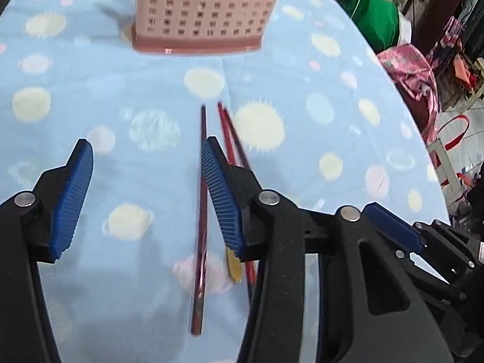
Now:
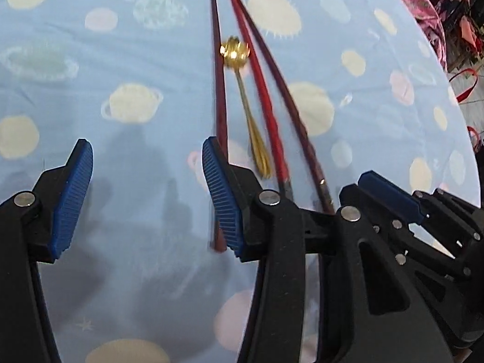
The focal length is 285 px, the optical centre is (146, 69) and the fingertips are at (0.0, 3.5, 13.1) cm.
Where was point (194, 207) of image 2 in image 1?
[177, 302]
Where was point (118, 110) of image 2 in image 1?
[115, 228]
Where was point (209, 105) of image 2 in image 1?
[193, 223]
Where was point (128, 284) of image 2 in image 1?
[121, 356]
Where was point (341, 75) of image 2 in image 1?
[316, 181]
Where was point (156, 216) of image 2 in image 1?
[145, 308]
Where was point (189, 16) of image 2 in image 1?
[179, 136]
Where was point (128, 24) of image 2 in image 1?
[125, 145]
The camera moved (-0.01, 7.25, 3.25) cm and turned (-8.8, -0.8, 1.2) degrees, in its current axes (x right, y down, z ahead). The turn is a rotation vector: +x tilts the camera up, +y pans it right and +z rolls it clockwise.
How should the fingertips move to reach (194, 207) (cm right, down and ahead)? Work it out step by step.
Same point in image 1: (177, 302)
Lens distortion: too large to triangulate
Depth by eye: about 16.6 cm
Right of the camera: about 3.1 cm
Down from the camera: about 8.9 cm
Offset = (right, down, depth) - fingertips = (3.1, 8.9, 16.6) - (0.0, 3.5, 13.1) = (3.1, 5.4, 3.5) cm
Between the fingers? no
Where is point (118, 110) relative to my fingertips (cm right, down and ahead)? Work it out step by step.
Same point in image 1: (115, 228)
Lens distortion: too large to triangulate
Depth by eye: about 20.3 cm
Right of the camera = (x - centre x) * depth / focal length = (118 - 146) * 20.3 / 285 = -2.0 cm
Down from the camera = (y - centre y) * depth / focal length = (110 - 69) * 20.3 / 285 = 2.9 cm
Offset = (right, down, depth) - fingertips = (-2.0, 2.9, 20.3) - (0.0, 3.5, 13.1) = (-2.0, -0.6, 7.2) cm
Between the fingers? no
